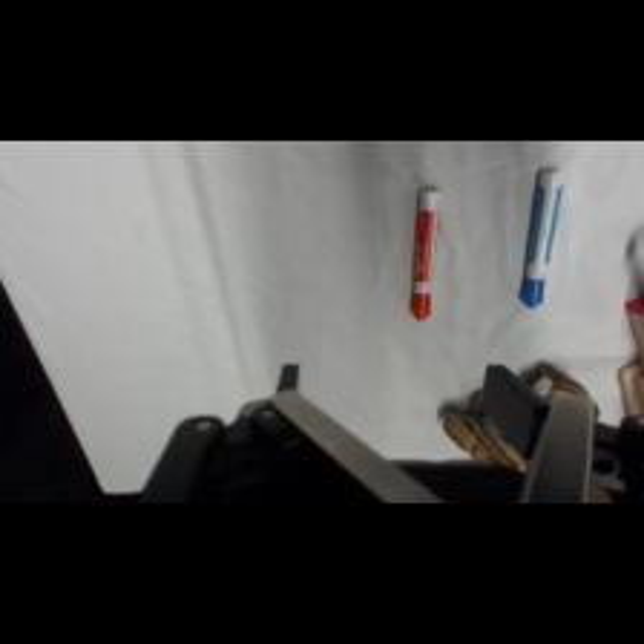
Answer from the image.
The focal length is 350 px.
Query: Can you see whether the point at <470, 257> or the point at <136, 395> is farther from the camera?
Result: The point at <136, 395>
Query: Looking at this photo, what's the depth of the point at <153, 363>?
Result: Approximately 400 mm
Query: Say how far the point at <153, 363> is from the point at <136, 395>.
Result: Approximately 52 mm
Query: camera distance: the point at <455, 237> less than the point at <398, 389>? Yes or no?
Result: Yes
